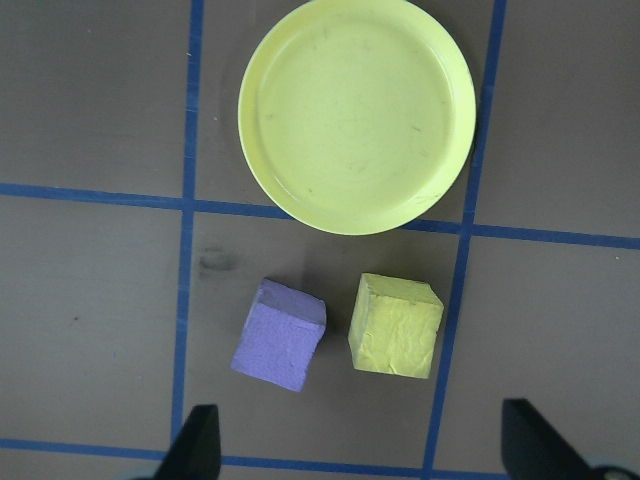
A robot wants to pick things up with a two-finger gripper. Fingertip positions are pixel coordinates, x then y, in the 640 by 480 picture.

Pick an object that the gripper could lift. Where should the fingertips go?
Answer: [[336, 322], [444, 328]]

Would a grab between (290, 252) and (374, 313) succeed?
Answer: No

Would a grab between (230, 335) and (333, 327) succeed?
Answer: Yes

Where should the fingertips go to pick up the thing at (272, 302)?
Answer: [[234, 315], [324, 347]]

